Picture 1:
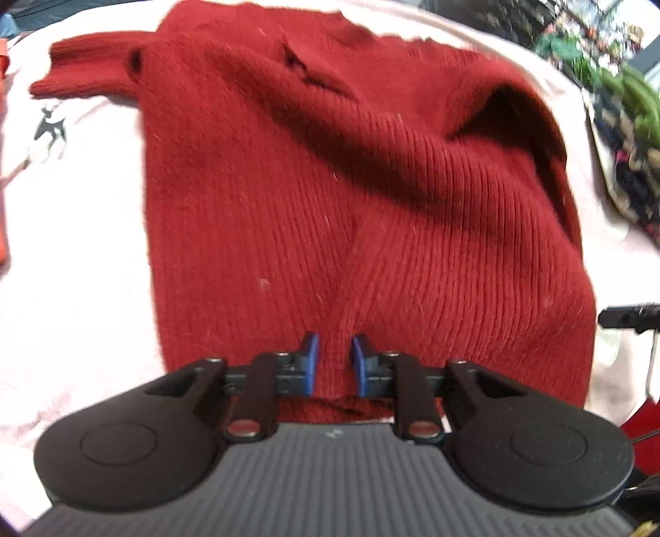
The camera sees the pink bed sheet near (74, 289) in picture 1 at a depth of 167 mm.
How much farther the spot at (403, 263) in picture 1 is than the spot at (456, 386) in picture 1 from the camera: 124 mm.
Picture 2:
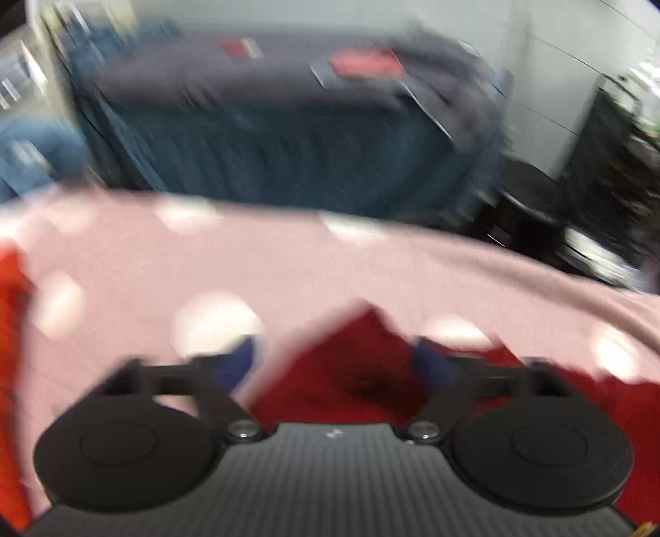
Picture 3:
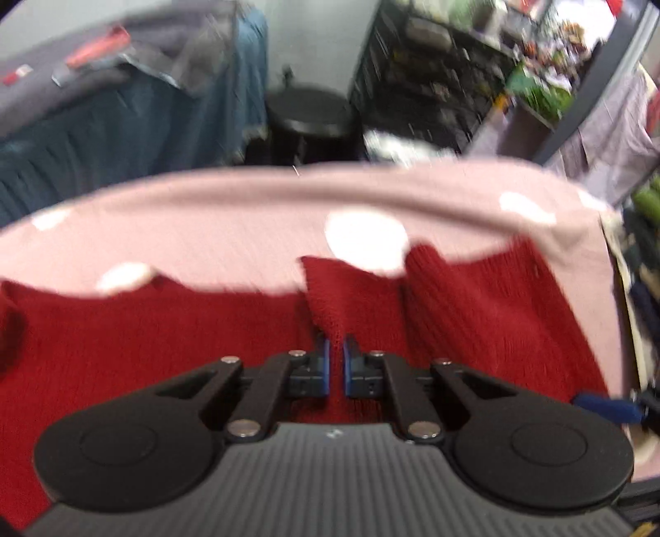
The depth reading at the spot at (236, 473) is 48 mm.
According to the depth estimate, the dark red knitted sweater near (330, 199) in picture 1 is 223 mm from the camera.
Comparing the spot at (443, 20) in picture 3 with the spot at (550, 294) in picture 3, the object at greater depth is the spot at (443, 20) in picture 3.
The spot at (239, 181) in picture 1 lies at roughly 214 mm from the camera.
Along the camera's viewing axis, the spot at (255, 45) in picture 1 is 239 mm out.
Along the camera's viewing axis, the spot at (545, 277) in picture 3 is 187 mm out.
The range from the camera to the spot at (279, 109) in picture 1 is 217 mm.
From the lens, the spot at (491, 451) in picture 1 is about 49 mm away.
